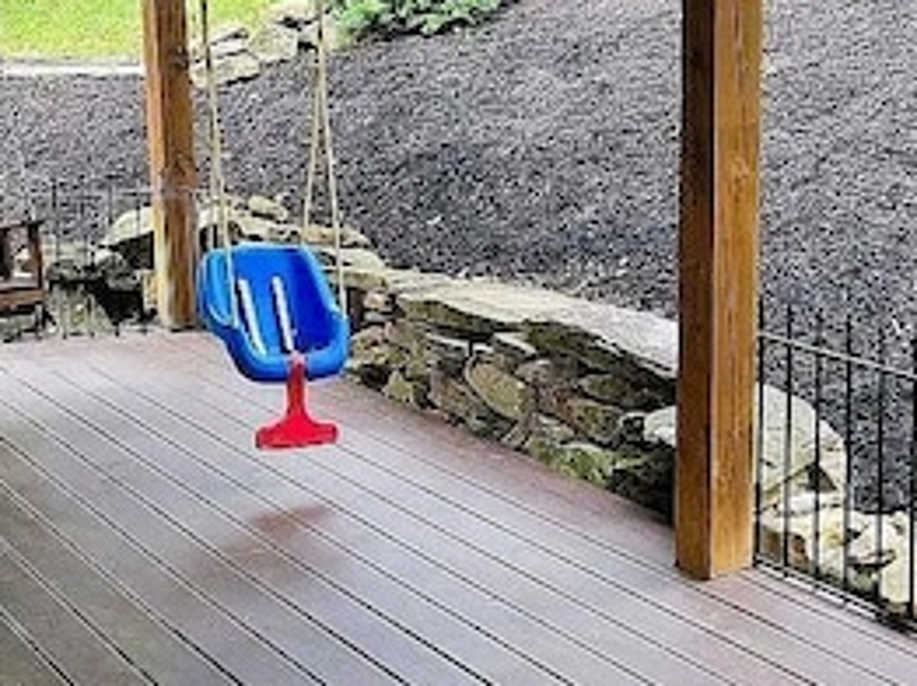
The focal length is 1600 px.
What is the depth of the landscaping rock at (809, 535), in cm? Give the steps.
Edges: (759, 533), (848, 533)
Physical size ~ 21.3 cm
Apparent size = 848 - 759 = 89 px
Depth = focal length * physical size / apparent size = 1600 * 21.3 / 89 = 382.9 cm
